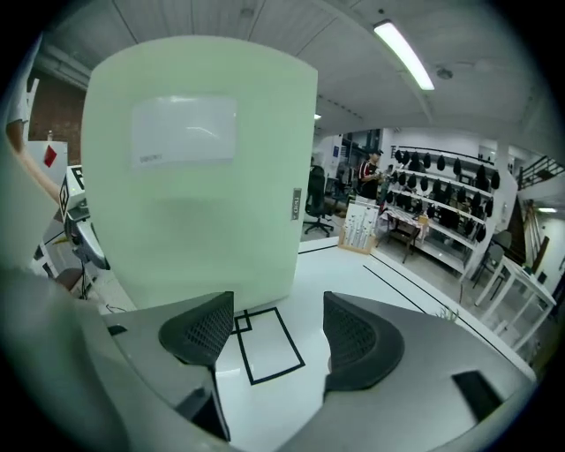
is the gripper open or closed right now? it's open
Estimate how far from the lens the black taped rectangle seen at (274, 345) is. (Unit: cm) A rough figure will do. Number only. 15
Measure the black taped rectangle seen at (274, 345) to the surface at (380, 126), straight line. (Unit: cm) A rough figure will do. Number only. 448
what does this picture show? a wide-angle view past two dark gripper fingers of a pale green case on a white table marked with black lines, with shelves of dark items and a person in the background of a workshop-like room.
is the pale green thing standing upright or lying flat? it's standing upright on the white surface.
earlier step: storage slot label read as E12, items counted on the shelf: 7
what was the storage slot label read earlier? the storage slot label was E12.
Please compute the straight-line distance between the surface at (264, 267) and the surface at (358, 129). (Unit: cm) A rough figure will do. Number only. 472
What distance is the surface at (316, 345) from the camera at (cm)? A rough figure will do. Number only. 15
